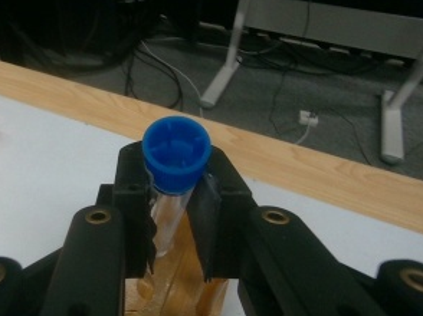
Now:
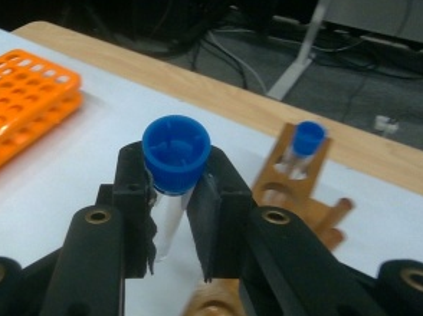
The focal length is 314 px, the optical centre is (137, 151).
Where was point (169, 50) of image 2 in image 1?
[103, 63]
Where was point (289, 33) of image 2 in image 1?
[218, 39]
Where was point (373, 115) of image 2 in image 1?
[297, 111]
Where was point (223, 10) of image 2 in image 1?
[153, 20]
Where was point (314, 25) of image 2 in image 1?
[236, 30]
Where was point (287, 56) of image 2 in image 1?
[216, 61]
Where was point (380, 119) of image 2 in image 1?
[303, 114]
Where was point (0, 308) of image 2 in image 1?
on the gripper
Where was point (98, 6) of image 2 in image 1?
[24, 22]
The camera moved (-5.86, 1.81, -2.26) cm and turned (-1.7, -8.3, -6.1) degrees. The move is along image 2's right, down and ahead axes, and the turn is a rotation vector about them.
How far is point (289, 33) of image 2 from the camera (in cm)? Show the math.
In image 1: (218, 39)
Lens distortion: small
Corrected for the turn = (218, 39) rotated by (1.7, 8.3, 6.1) degrees = (283, 34)
Parallax in x = 283 - 289 = -6 px, too small to triangulate
Estimated depth: about 183.9 cm
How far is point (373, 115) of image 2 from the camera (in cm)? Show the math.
In image 1: (297, 111)
Lens distortion: small
Corrected for the turn = (297, 111) rotated by (1.7, 8.3, 6.1) degrees = (364, 119)
Parallax in x = 364 - 373 = -9 px, too small to triangulate
Estimated depth: about 132.7 cm
